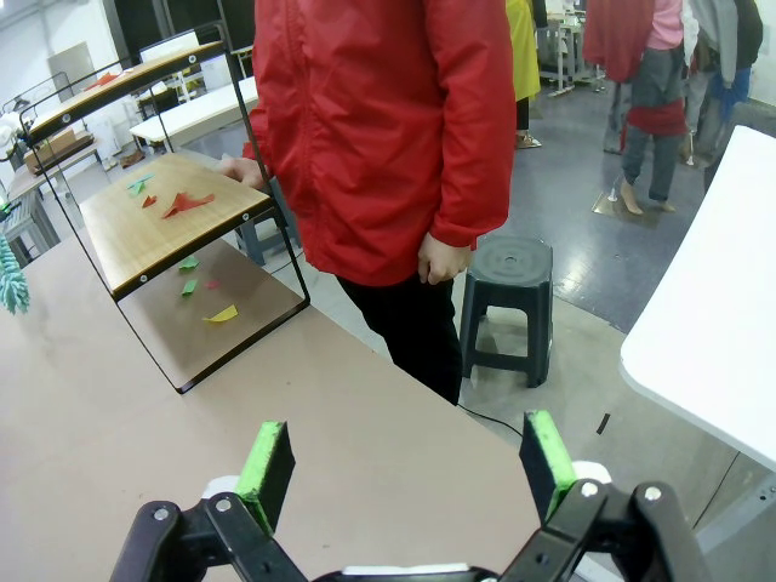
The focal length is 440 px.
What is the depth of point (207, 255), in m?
0.72
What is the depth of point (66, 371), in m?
0.54
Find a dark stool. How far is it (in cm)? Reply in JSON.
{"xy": [509, 273], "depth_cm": 127.3}
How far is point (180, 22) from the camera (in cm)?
496.8
